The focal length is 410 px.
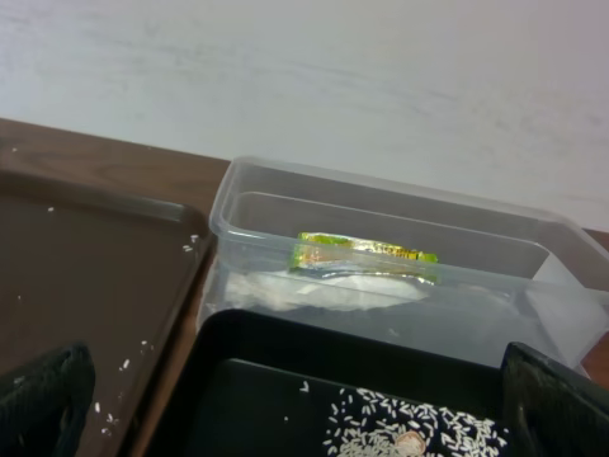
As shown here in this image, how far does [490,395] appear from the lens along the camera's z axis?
0.974 ft

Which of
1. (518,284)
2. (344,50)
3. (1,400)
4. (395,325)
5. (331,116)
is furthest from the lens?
(331,116)

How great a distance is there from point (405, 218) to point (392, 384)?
0.524 ft

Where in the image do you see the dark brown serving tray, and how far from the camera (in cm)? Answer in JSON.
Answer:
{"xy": [3, 279], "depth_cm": 32.0}

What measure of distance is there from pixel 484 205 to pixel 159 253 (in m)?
0.312

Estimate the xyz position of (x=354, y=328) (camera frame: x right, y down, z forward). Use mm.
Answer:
(36, 73, 303)

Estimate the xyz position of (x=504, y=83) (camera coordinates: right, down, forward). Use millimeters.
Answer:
(266, -194, 555)

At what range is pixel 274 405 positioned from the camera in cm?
27.7

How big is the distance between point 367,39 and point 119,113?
0.361 meters

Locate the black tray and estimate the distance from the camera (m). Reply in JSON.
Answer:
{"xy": [256, 380], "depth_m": 0.291}

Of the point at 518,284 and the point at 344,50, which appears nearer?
the point at 518,284

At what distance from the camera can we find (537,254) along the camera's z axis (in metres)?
0.409

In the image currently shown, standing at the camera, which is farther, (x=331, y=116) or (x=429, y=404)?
(x=331, y=116)

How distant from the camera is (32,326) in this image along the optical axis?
0.948 ft

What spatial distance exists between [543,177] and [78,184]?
2.070 feet

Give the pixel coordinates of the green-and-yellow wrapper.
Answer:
[363,245]

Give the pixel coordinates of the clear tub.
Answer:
(575, 286)

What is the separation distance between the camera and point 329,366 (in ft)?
0.980

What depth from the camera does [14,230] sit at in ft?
1.229

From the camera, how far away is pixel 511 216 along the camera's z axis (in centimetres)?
39.7

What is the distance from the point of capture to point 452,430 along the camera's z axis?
0.287 m
